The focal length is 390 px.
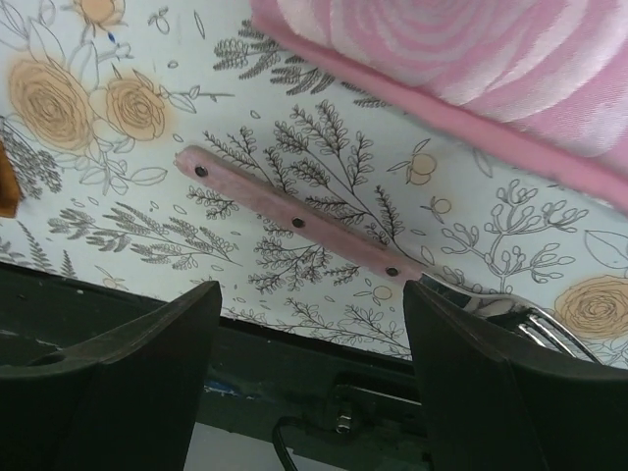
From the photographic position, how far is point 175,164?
6.76 inches

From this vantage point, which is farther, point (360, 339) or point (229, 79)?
point (360, 339)

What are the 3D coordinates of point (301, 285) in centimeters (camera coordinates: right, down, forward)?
(-0.7, 2.3, 19.8)

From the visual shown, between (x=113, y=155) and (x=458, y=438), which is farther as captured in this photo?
(x=113, y=155)

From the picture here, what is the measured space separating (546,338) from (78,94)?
23.6 centimetres

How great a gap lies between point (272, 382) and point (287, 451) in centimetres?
8.0

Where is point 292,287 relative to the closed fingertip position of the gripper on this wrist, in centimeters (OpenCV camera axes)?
(-1.0, 0.5, 5.1)

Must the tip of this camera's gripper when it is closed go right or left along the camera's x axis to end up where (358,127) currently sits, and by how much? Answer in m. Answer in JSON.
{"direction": "right", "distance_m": 0.018}

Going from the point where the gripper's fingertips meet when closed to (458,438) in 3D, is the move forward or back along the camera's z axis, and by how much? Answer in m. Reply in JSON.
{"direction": "back", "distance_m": 0.055}

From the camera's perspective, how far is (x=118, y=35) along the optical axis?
144 mm

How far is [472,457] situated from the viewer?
8.6cm

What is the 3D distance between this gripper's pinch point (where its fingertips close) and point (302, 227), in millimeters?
30

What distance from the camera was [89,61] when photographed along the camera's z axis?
0.499 feet

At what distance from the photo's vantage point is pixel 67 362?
0.070 m

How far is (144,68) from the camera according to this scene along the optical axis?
149mm

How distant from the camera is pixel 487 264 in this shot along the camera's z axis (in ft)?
0.556

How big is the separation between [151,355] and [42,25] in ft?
0.465

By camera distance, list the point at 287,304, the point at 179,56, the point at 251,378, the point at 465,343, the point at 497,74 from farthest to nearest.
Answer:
1. the point at 251,378
2. the point at 287,304
3. the point at 179,56
4. the point at 497,74
5. the point at 465,343

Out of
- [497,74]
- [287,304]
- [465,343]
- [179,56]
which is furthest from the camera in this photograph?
[287,304]

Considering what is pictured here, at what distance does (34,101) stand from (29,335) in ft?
0.637

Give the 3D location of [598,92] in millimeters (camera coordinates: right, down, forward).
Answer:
(84, -44, 113)

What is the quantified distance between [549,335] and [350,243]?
0.105 m

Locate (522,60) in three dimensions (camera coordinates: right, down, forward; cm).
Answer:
(6.2, -5.4, 11.4)

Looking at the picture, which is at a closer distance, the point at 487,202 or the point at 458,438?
the point at 458,438

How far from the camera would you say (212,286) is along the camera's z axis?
142mm

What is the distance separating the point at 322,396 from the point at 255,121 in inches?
7.18

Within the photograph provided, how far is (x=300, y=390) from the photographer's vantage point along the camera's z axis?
0.829ft
